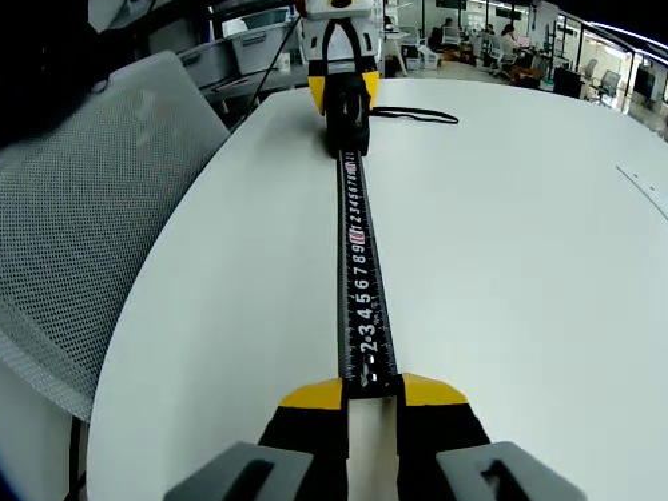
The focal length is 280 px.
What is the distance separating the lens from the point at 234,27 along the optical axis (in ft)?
7.152

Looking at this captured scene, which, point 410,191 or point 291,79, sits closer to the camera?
point 410,191

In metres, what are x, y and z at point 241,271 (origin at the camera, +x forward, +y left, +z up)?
(0.192, 0.066, -0.015)

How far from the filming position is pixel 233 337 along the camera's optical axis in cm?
15.5

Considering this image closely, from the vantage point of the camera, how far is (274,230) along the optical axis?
0.218 m

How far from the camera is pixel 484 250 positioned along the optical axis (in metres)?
0.173

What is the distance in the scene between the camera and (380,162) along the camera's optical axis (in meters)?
0.273

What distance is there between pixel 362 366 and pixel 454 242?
11.0 centimetres

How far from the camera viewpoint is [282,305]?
0.548ft

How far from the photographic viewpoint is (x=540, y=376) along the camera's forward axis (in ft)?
0.350

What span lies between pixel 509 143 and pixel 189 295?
1.233ft

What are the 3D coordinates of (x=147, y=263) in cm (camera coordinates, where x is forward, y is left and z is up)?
(21.4, 16.9, -1.2)

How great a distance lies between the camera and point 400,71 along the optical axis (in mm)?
3416

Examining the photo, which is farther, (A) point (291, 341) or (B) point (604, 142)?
(B) point (604, 142)

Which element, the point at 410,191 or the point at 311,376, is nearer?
the point at 311,376

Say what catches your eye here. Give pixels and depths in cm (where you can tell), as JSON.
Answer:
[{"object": "grey mesh chair", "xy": [63, 249]}, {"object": "blade", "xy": [358, 262], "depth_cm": 17.1}]

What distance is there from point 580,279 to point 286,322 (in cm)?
19.8

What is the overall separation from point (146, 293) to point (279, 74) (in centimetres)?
115.1
